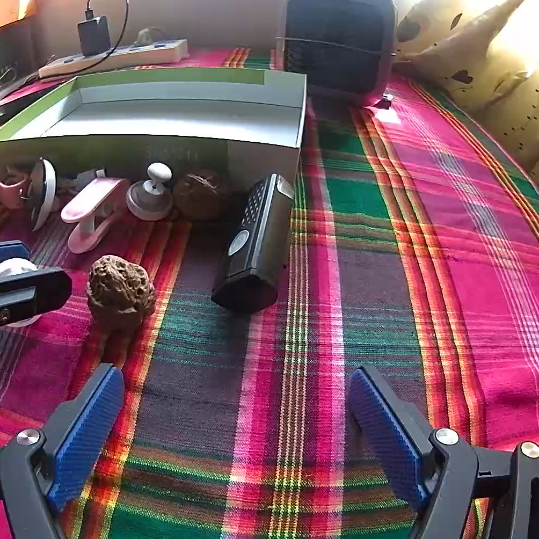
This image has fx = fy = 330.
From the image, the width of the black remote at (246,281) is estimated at 24 mm.
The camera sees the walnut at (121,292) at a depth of 115 mm.
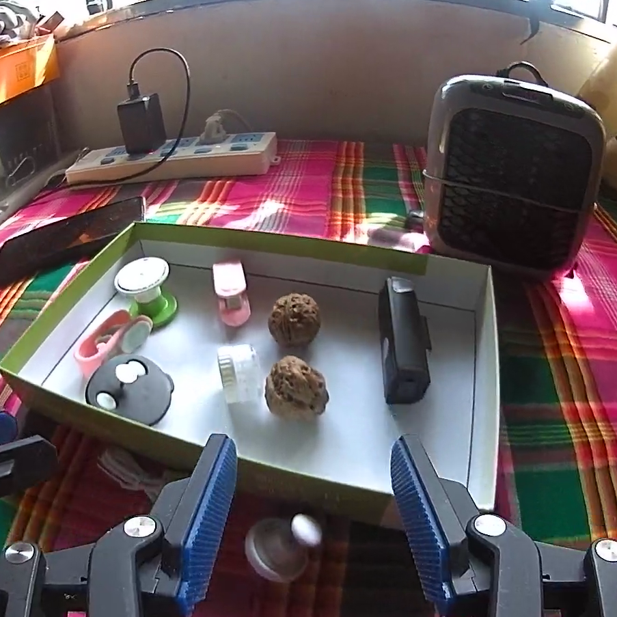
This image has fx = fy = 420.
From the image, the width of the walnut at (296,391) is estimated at 29 mm.
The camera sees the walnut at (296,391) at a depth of 179 mm.
